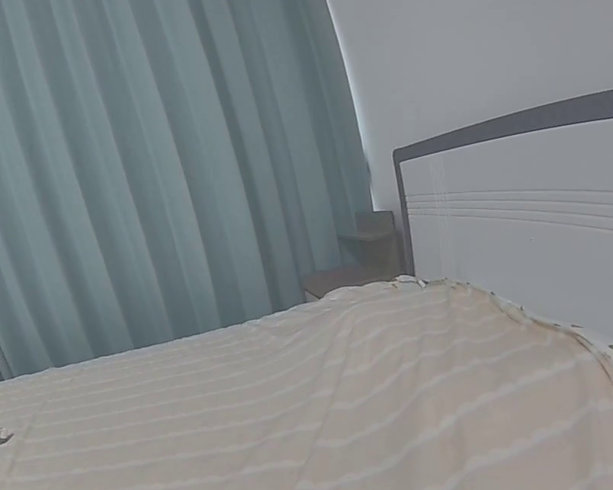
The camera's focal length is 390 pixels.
Is the spot at (9, 401) nearer the camera than the spot at (349, 374) is? Return a boolean.
false

Say the depth of the spot at (111, 120). Give it in feet. No need to be exact.
5

From where the camera stands, is the spot at (431, 60) or the spot at (75, 302) closer?
spot at (431, 60)

I want to know how far the spot at (84, 76) is from the camera. Give it in feet. No need to be exact.
5

